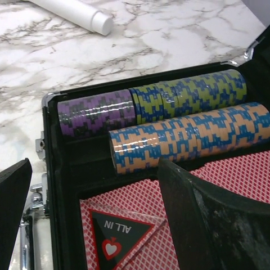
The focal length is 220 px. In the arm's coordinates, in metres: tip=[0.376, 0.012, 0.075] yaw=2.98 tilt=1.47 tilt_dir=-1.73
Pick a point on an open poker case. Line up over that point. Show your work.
Open poker case: pixel (90, 225)
Spot straight below the gripper: (98, 185)
Error right in the picture ≈ -0.007 m
Error up in the picture ≈ -0.028 m
Picture right, in the arm's axes = (cos(yaw), sin(yaw)) = (cos(2.98), sin(2.98)) = (-0.987, 0.161)
Picture up, in the arm's axes = (-sin(yaw), cos(yaw)) = (-0.161, -0.987)
Move = error right · picture right + error up · picture up = -0.007 · (-0.987, 0.161) + (-0.028) · (-0.161, -0.987) = (0.011, 0.027) m
Target = tip + move = (0.376, 0.012) + (0.011, 0.027) = (0.387, 0.039) m
Length of the move = √(0.011² + 0.027²) = 0.029 m
Lined up before moving (within 0.02 m)? 0.029 ≥ 0.02, so no
